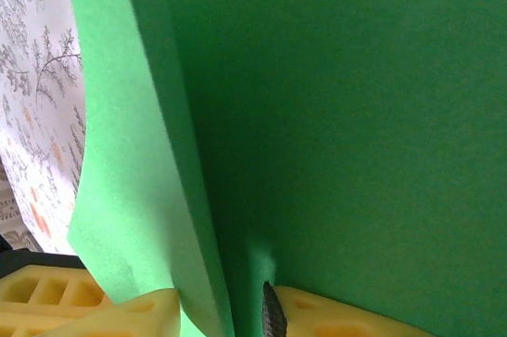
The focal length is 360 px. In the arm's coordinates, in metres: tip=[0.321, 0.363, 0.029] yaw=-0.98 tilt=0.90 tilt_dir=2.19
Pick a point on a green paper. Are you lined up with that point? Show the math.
Green paper: at (141, 234)
Spot straight below the gripper: (224, 303)
Gap right in the picture: about -0.013 m
Gap up in the picture: about 0.021 m
Picture right, in the arm's axes = (cos(yaw), sin(yaw)) = (cos(-0.98), sin(-0.98)) = (0.557, -0.830)
Picture up, in the arm's axes = (-sin(yaw), cos(yaw)) = (0.830, 0.557)
Move = gap right * picture right + gap up * picture up = -0.013 * (0.557, -0.830) + 0.021 * (0.830, 0.557) = (0.010, 0.022) m
Goal = tip + move = (0.321, 0.363) + (0.010, 0.022) = (0.331, 0.385) m
Distance to move = sqrt(0.010^2 + 0.022^2) = 0.024 m
Lined up (within 0.02 m)? 0.024 >= 0.02, so no
